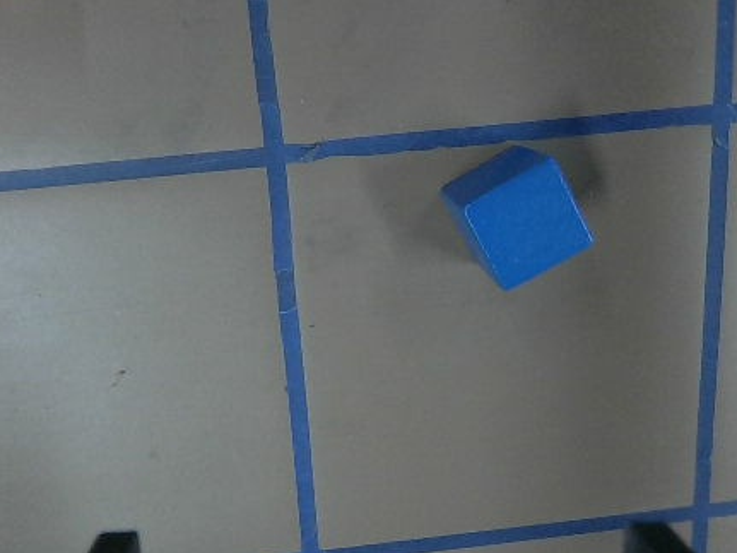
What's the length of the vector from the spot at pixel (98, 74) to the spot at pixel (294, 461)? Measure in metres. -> Looks like 0.234 metres.
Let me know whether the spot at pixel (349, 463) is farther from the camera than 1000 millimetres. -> no
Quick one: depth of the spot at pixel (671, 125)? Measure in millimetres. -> It's about 427 millimetres away.
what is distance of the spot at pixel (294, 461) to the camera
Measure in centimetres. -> 45.2 centimetres, roughly.
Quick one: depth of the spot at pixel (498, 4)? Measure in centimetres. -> It's about 39.8 centimetres away.
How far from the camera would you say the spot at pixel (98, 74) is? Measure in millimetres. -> Around 381 millimetres.
